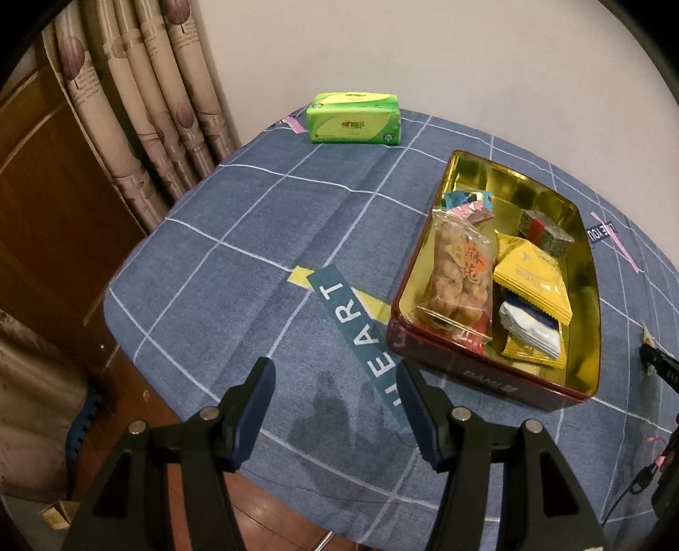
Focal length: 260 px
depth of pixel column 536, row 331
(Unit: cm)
14.1
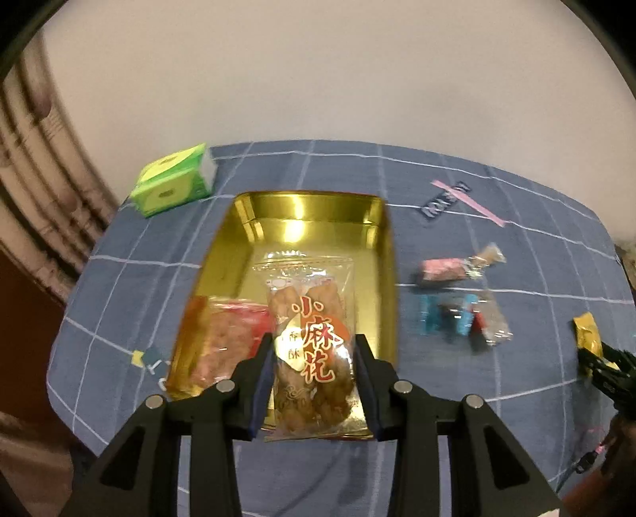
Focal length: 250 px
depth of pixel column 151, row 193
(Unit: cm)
30.7
